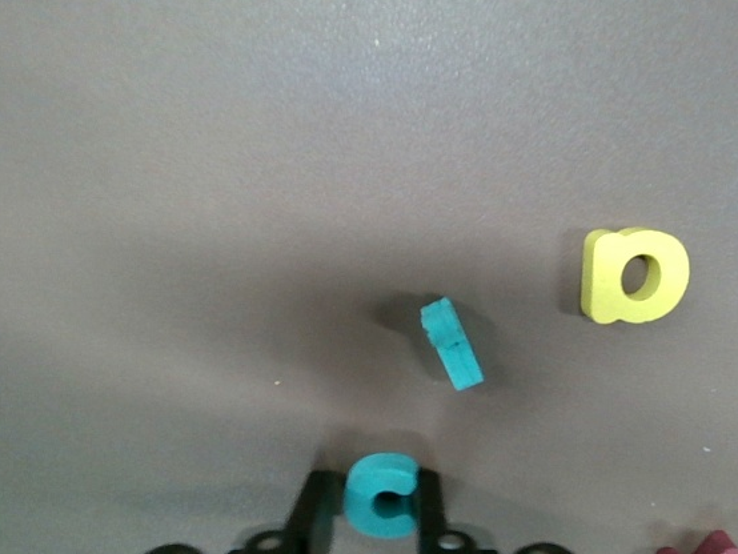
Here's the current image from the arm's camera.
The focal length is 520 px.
[request] Measured side to side, is the yellow letter larger than 4 cm?
[reply] no
